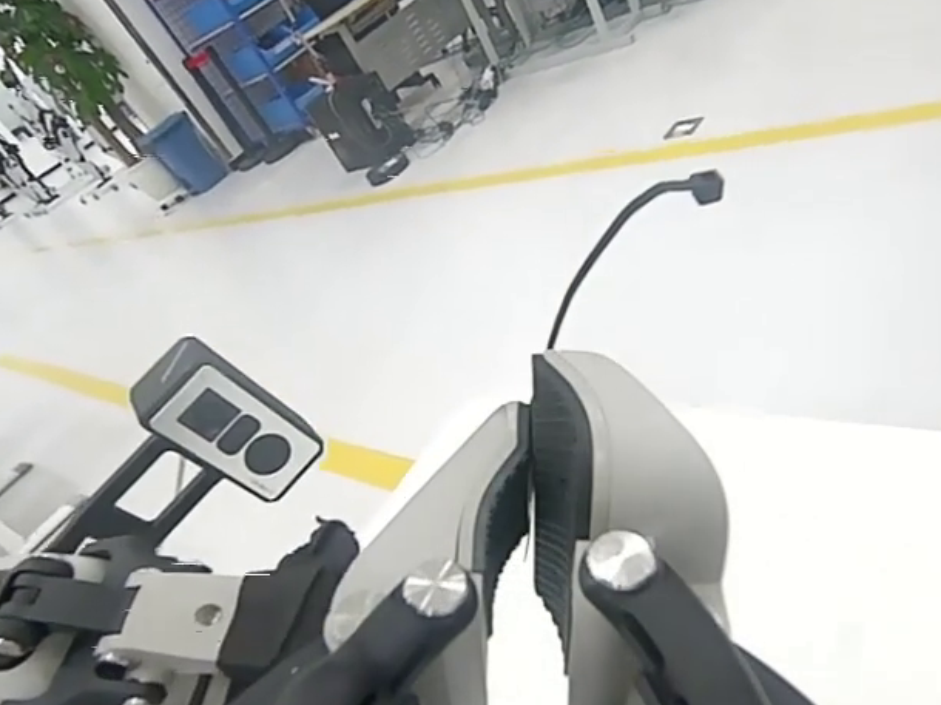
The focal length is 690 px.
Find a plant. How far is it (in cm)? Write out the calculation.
Location: (5, 5)
Opposite edges: (30, 77), (81, 22)
Size in the image = √((81 - 30)² + (77 - 22)²) = 75 px
Actual size ≈ 50.4 cm
Distance = focal length × actual size / size in the image = 690 × 50.4 / 75 = 463.7 cm
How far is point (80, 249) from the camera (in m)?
5.266
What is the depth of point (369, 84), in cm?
367.3
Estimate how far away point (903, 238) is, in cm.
160.0
